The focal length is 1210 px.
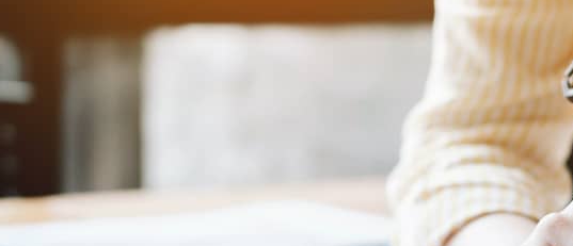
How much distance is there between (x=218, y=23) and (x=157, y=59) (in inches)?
9.8

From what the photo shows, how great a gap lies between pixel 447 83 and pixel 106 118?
61.7 inches

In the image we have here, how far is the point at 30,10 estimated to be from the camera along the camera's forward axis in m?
2.45

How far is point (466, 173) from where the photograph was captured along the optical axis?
1.03m

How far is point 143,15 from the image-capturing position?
99.7 inches

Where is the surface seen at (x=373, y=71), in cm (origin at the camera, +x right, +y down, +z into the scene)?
(21, -13, 297)

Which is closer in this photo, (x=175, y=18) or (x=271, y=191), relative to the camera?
(x=271, y=191)

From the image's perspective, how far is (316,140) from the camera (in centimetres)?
307

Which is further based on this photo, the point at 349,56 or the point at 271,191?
the point at 349,56

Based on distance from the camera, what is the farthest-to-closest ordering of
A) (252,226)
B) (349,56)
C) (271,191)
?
1. (349,56)
2. (271,191)
3. (252,226)

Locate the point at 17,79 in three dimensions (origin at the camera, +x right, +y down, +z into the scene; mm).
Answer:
(-539, -87, 2505)

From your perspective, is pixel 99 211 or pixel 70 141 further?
pixel 70 141

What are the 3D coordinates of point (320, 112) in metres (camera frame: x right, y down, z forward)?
(0.09, -0.03, 3.04)

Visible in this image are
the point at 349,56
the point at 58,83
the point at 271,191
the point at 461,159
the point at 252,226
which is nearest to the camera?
the point at 461,159

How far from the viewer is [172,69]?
2.80m

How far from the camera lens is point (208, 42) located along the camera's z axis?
280 centimetres

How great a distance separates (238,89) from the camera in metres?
2.92

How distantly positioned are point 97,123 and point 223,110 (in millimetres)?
424

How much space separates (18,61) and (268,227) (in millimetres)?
1280

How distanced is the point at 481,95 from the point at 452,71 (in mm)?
50

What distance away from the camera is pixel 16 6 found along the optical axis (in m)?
2.44

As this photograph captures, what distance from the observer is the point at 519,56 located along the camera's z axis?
1141mm

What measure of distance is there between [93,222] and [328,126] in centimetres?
170
